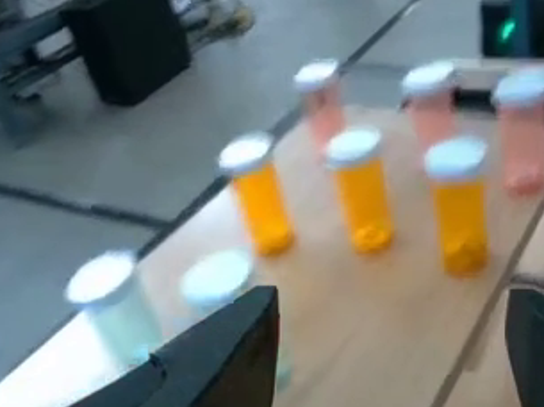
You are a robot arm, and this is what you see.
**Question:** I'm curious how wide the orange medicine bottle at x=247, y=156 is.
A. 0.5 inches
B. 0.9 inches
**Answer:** B. 0.9 inches

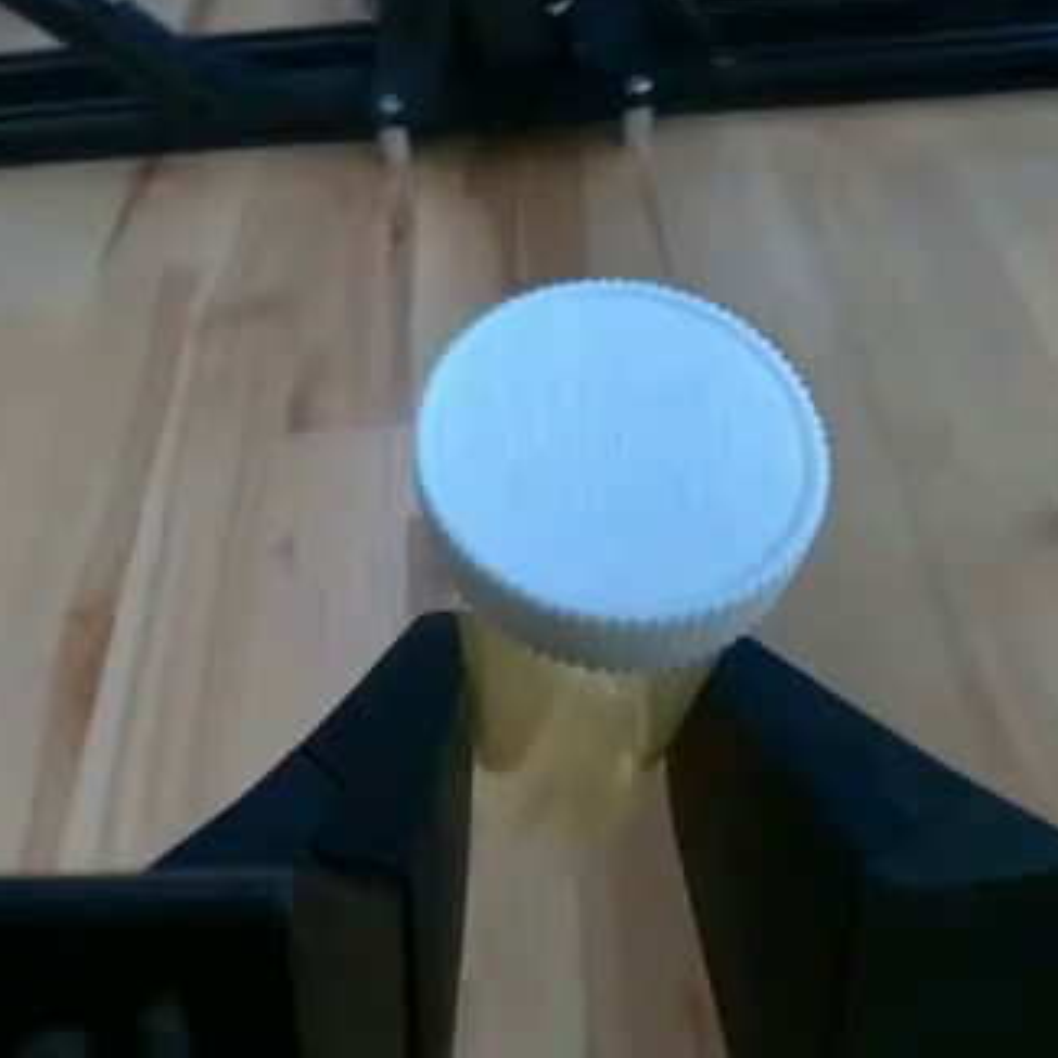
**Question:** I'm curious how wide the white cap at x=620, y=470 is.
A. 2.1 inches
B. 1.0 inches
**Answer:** B. 1.0 inches

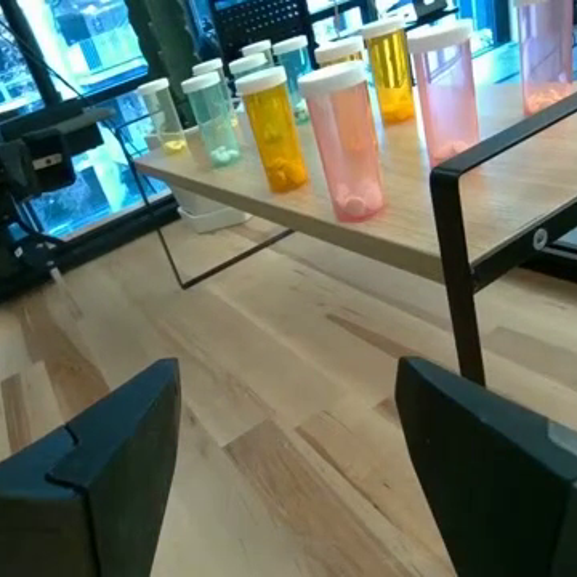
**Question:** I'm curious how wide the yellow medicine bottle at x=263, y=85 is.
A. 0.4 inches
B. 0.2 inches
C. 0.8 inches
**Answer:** C. 0.8 inches

